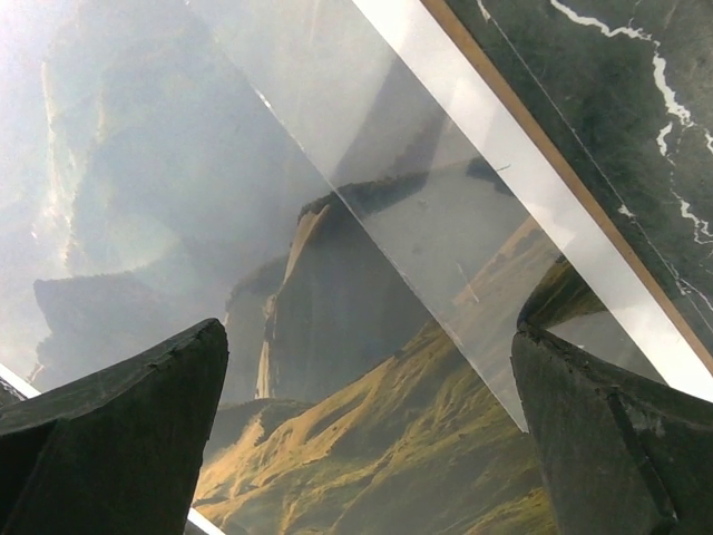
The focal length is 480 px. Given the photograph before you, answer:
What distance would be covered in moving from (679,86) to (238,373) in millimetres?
184

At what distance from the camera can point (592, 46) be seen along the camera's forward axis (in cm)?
10.6

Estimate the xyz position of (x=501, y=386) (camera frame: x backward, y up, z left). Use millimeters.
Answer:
(-166, -41, -51)

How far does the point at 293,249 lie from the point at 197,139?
0.147 ft

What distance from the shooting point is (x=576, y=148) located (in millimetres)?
119

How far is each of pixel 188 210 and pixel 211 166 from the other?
0.84 inches

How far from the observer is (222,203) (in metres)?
0.16

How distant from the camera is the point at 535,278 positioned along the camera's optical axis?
0.456 feet

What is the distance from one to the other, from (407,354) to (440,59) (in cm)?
9.9

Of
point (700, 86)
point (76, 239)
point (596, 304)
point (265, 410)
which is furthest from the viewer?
point (265, 410)

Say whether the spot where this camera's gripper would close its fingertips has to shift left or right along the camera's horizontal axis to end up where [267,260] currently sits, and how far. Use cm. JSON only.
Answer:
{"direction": "left", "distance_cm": 3.4}

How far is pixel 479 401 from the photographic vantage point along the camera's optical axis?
0.17 metres

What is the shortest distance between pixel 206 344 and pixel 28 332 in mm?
169

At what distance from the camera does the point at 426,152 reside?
0.13m

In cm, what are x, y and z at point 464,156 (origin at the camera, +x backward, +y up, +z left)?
(-12.6, 2.9, -2.8)

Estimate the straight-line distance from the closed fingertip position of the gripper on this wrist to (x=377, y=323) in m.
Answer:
0.02

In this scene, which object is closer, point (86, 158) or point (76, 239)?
point (86, 158)

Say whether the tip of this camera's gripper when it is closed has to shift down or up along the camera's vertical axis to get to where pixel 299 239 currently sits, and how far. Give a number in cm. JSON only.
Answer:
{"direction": "up", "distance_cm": 2.8}

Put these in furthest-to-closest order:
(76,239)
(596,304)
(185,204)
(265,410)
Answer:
(265,410) > (76,239) > (185,204) > (596,304)

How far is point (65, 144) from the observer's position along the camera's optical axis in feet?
0.55

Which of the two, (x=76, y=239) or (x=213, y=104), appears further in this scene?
(x=76, y=239)

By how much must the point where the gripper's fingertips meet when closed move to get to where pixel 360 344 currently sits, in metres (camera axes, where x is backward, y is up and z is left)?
(-0.028, -0.009, 0.002)

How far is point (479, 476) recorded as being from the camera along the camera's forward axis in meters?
0.20

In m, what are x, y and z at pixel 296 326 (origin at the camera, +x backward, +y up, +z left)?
(-0.182, -0.022, 0.022)

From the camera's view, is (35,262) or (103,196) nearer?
(103,196)

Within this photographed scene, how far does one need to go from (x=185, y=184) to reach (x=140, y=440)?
0.09 m

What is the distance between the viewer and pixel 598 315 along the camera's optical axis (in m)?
0.14
